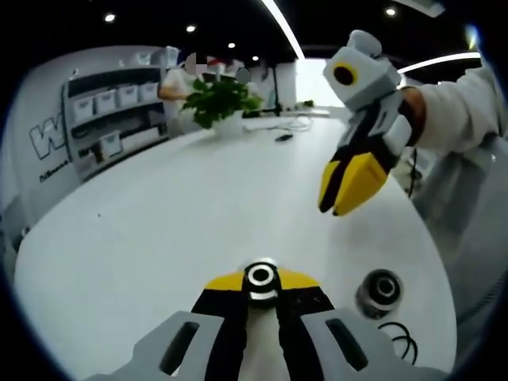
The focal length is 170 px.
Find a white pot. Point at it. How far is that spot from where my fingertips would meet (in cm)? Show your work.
Where the fingertips would meet: at (263, 273), depth ≈ 11.6 cm
White pot: at (230, 127), depth ≈ 71.8 cm
Forward = object depth - fingertip depth = 71.8 - 11.6 = 60.2 cm
Right of the fingertips ≈ -13.0 cm
Down from the fingertips ≈ -36.4 cm
Total distance = √(forward² + right² + down²) = √(60.2² + (-13.0)² + (-36.4)²) = 71.5 cm
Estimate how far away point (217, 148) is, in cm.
60.8
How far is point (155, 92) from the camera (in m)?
1.637
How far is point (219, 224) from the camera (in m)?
0.213
